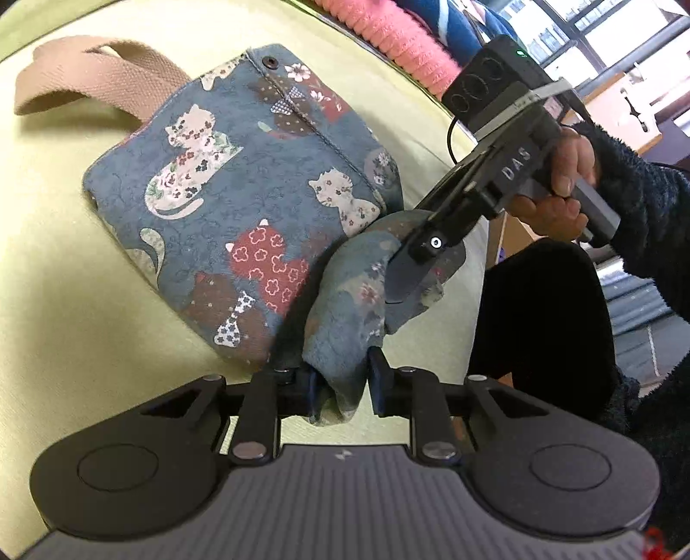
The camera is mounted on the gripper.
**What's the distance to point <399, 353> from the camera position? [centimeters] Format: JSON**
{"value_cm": 25.1}

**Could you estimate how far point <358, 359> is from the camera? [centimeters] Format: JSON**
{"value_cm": 13.5}

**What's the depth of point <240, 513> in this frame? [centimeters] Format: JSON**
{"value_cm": 4.1}

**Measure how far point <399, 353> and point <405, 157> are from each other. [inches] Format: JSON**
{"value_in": 9.9}

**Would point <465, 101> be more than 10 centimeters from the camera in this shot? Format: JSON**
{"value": true}

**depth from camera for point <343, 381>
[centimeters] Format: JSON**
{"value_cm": 13.0}

